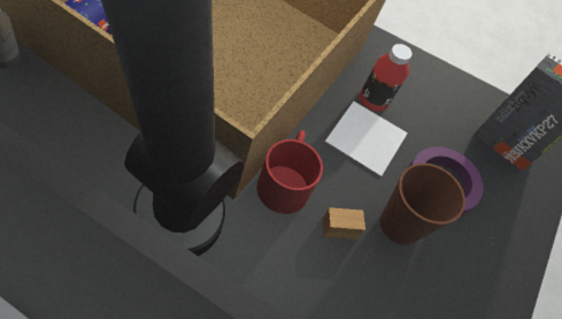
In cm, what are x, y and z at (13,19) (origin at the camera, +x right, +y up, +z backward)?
(-42.6, 22.3, -81.1)

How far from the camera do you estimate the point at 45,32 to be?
77.9cm

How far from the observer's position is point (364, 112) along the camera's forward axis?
924mm

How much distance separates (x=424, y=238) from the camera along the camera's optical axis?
2.732ft

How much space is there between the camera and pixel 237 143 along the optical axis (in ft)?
2.24

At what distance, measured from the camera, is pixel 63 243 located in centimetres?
47.3

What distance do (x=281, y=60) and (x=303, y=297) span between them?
407mm

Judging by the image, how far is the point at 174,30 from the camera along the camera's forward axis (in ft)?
1.10

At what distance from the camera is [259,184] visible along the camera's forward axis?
0.80 meters

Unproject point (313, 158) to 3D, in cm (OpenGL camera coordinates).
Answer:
(4.4, 0.2, -78.5)

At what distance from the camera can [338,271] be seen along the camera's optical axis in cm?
77.9

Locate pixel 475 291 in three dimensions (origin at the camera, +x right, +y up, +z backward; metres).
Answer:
(0.265, -0.181, -0.808)

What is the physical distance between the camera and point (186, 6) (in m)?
0.32
